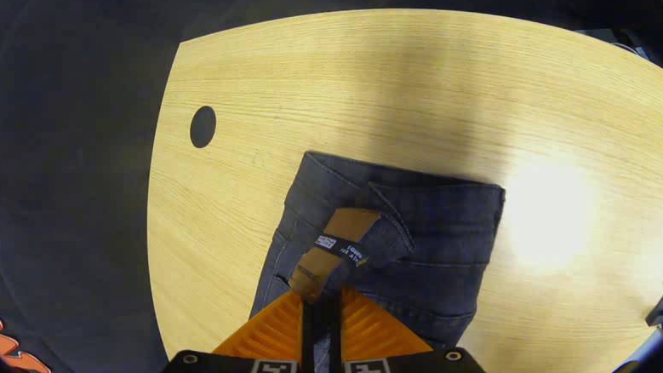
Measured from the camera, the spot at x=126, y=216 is 0.347 m away.
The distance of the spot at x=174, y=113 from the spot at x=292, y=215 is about 0.261 m.
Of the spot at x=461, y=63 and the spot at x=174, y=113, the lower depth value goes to the spot at x=461, y=63.
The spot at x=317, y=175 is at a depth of 0.213 m.
